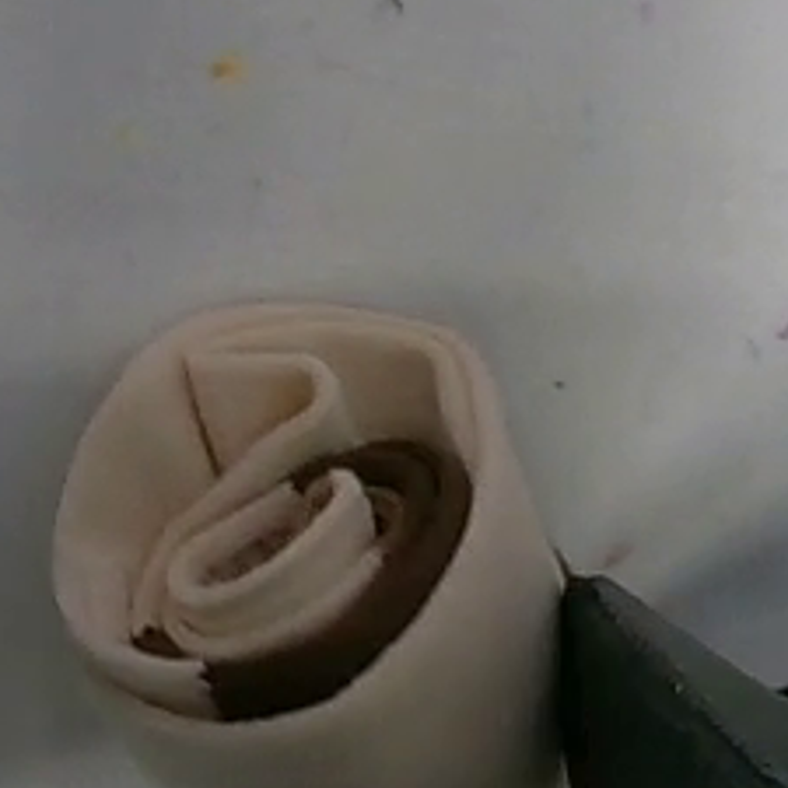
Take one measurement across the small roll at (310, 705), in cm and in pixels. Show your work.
Actual size ≈ 4.6 cm
Edges: (144, 766), (556, 617)
Size in pixels = √((556 - 144)² + (766 - 617)²) = 438 px
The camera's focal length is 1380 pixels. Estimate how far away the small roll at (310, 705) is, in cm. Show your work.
Depth = focal length · actual size / size in pixels = 1380 · 4.6 / 438 = 14.5 cm
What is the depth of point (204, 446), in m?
0.156
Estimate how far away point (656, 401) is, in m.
0.194
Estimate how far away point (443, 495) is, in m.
0.144
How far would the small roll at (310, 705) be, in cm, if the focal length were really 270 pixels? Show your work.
Depth = focal length · actual size / size in pixels = 270 · 4.6 / 438 = 2.8 cm
